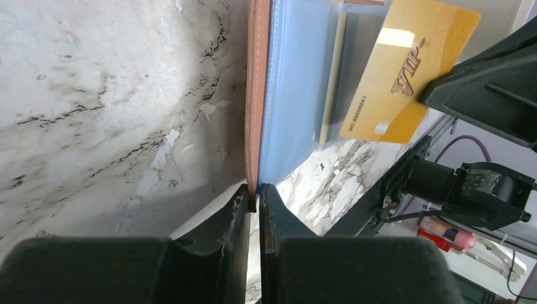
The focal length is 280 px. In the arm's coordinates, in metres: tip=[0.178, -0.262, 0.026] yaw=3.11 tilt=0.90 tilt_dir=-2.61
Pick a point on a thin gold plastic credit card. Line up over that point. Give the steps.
Thin gold plastic credit card: pixel (427, 30)
Spot straight below the gripper: (237, 179)
Gap right in the picture ≈ 0.090 m
Gap up in the picture ≈ 0.080 m
Picture right, in the arm's axes = (cos(yaw), sin(yaw)) = (cos(3.11), sin(3.11)) = (-1.000, 0.032)
Picture up, in the arm's axes = (-sin(yaw), cos(yaw)) = (-0.032, -1.000)
Move = gap right × picture right + gap up × picture up = 0.090 × (-1.000, 0.032) + 0.080 × (-0.032, -1.000) = (-0.093, -0.077) m
Goal = tip + move = (0.178, -0.262) + (-0.093, -0.077) = (0.085, -0.339) m
Distance to move = √((-0.093)² + (-0.077)²) = 0.121 m
Lined up to begin with (within 0.02 m)? 0.121 ≥ 0.02, so no
